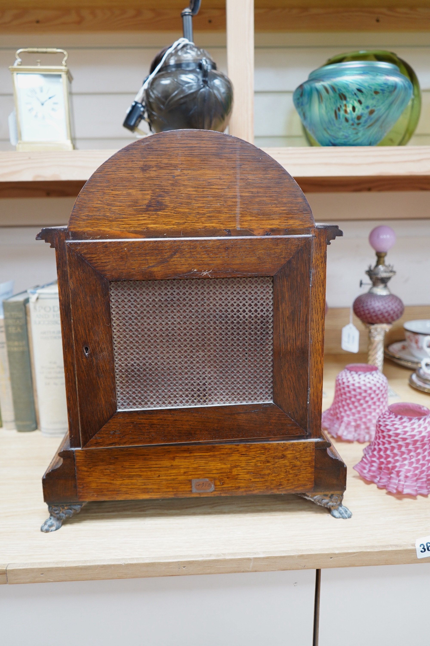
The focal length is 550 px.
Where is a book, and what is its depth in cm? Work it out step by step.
Pixel: (48, 360)
Endpoints: (43, 286), (54, 434)
Span in pixels = √((54 - 43)² + (434 - 286)²) = 148 px
Actual span ≈ 19.5 cm
Depth = focal length · actual span / span in pixels = 550 · 19.5 / 148 = 72.5 cm
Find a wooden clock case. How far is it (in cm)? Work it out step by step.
Pixel: (192, 243)
Endpoints: (189, 133), (192, 495)
Span in pixels = √((192 - 189)² + (495 - 133)²) = 362 px
Actual span ≈ 35.3 cm
Depth = focal length · actual span / span in pixels = 550 · 35.3 / 362 = 53.6 cm
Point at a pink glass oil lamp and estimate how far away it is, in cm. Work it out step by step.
Pixel: (379, 297)
Endpoints: (379, 369), (383, 226)
Span in pixels = √((383 - 379)² + (369 - 226)²) = 143 px
Actual span ≈ 21.1 cm
Depth = focal length · actual span / span in pixels = 550 · 21.1 / 143 = 81.2 cm
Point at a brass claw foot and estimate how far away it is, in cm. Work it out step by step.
Pixel: (330, 503)
Endpoints: (297, 493), (352, 513)
Span in pixels = √((352 - 297)² + (513 - 493)²) = 59 px
Actual span ≈ 6.0 cm
Depth = focal length · actual span / span in pixels = 550 · 6.0 / 59 = 55.9 cm
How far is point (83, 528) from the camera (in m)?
0.56
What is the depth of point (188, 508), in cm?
59.2
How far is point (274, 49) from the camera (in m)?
0.89
